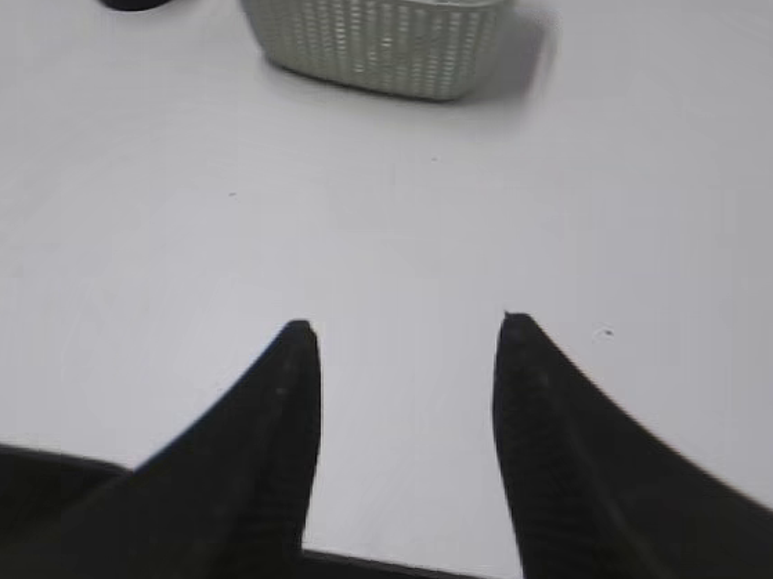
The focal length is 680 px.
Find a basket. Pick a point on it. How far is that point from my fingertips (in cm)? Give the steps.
Where the fingertips would meet: pixel (411, 372), depth ≈ 12.1 cm
Basket: pixel (385, 7), depth ≈ 42.3 cm
Forward = object depth − fingertip depth = 42.3 − 12.1 = 30.2 cm
Right of the fingertips ≈ -2.0 cm
Down from the fingertips ≈ -16.4 cm
Total distance = √(forward² + right² + down²) = √(30.2² + (-2.0)² + (-16.4)²) = 34.4 cm
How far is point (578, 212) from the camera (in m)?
0.430
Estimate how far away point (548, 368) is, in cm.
9.8
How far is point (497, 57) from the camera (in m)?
0.526
